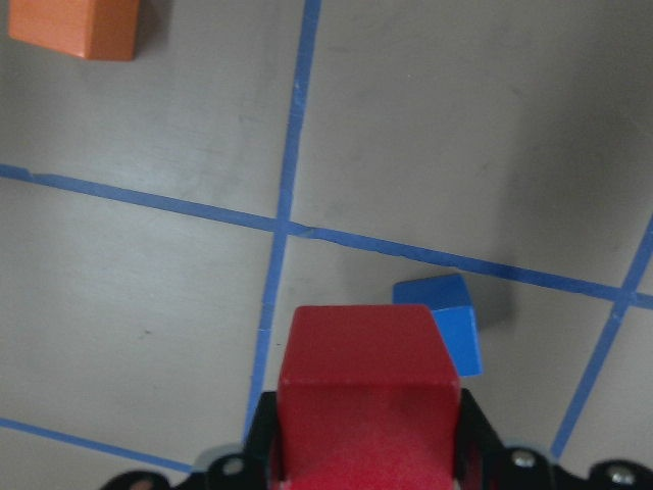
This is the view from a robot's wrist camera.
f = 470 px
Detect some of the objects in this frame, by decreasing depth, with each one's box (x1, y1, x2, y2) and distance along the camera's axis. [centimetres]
blue block: [393, 275, 483, 377], 29.4 cm
orange block: [9, 0, 139, 60], 25.7 cm

